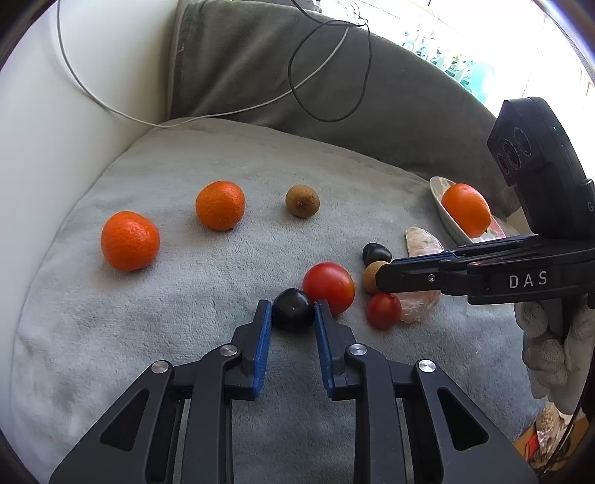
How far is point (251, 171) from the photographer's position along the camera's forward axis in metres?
0.215

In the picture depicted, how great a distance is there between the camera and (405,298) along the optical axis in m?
0.150

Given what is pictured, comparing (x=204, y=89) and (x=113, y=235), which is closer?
(x=113, y=235)

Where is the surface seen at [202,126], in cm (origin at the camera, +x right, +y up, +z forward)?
(-12.1, 16.0, 25.4)

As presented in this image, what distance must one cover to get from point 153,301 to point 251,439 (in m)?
0.092

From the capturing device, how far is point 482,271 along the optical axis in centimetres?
7.5

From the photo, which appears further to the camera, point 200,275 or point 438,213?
point 438,213

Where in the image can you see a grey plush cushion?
(185, 298)

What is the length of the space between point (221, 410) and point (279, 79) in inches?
13.63

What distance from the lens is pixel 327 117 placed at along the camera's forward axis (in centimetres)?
30.0

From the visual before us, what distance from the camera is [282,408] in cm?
9.5

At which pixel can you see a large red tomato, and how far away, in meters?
(329,286), 0.127 meters

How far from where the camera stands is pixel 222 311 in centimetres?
12.2

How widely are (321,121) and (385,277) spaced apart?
10.51 inches

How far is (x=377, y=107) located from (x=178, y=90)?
296mm

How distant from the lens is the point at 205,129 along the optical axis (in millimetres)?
253

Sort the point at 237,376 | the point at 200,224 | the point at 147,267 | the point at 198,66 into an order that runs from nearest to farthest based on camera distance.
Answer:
the point at 237,376 < the point at 147,267 < the point at 200,224 < the point at 198,66

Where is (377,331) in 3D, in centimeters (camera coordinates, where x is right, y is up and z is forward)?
(5.6, -5.6, 13.8)

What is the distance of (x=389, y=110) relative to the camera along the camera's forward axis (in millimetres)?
282
